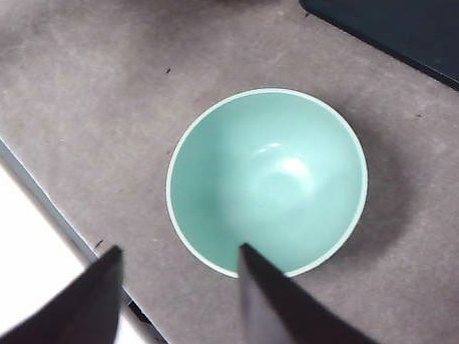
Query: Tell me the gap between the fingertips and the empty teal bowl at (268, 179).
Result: Distance is 20.9 centimeters.
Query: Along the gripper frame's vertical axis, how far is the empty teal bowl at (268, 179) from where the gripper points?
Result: It's 6.3 centimeters down in the gripper's frame.
